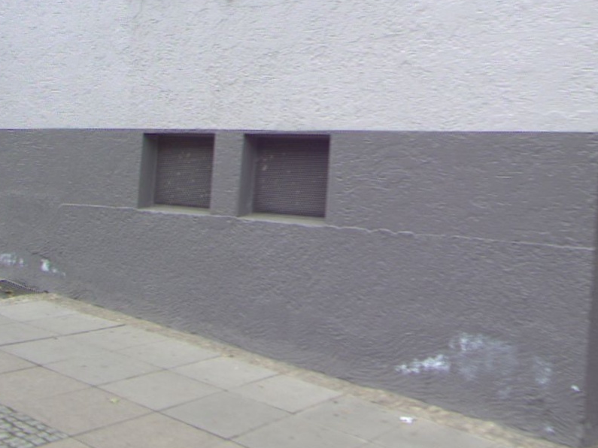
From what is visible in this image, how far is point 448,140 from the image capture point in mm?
4408

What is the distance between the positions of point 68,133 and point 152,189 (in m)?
1.03

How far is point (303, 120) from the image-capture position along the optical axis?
5.11 m

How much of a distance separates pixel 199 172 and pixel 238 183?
0.56m

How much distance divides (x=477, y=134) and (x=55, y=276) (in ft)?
13.1

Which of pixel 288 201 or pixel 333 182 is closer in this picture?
pixel 333 182

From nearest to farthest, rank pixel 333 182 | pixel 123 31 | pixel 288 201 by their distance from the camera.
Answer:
1. pixel 333 182
2. pixel 288 201
3. pixel 123 31

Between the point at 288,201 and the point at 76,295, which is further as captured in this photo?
the point at 76,295

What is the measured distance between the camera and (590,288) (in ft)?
12.6

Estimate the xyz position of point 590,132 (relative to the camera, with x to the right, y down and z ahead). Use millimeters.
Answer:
(1599, -483, 3885)

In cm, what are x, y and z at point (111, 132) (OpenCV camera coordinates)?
(-149, -72, 632)

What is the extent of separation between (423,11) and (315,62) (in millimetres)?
864

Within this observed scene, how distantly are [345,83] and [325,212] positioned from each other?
0.86 meters

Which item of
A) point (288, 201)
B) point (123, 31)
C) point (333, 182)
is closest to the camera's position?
point (333, 182)

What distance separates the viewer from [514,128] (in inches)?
163

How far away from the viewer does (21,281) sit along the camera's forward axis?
6.97 meters

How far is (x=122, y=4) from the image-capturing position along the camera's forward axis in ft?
20.6

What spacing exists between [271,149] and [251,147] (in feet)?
0.45

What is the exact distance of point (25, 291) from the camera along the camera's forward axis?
22.7ft

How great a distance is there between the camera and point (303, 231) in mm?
5111

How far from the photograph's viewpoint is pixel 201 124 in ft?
18.8

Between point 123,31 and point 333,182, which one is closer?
point 333,182

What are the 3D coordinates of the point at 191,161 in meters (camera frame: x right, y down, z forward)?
(-0.81, -0.47, 5.96)
